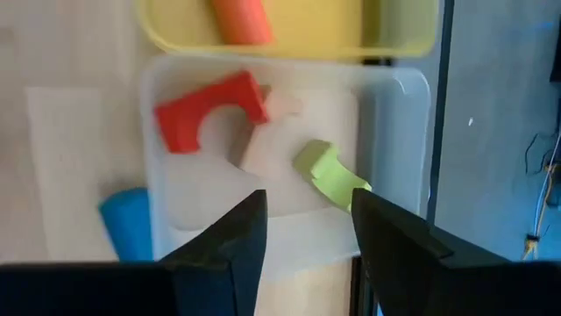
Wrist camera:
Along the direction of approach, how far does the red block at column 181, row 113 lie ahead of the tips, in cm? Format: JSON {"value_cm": 7.2}
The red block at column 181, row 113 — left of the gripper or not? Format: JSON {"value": true}
